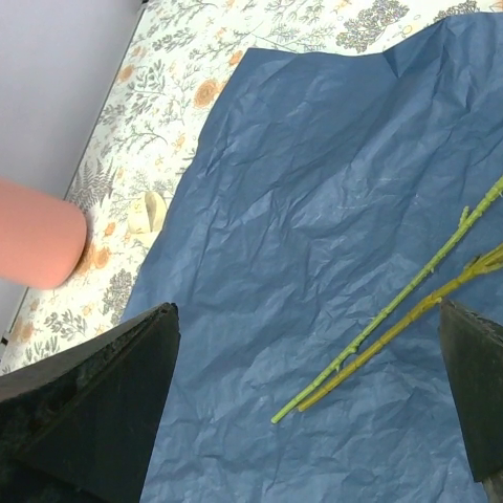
Operator: If the photo were flipped horizontally, which side would the blue paper @ x=353, y=146 be on, left or right?
Robot: left
Operator: If this photo were flipped top-to-bottom, on which side of centre would the blue paper @ x=353, y=146 be: right or left?
Robot: right
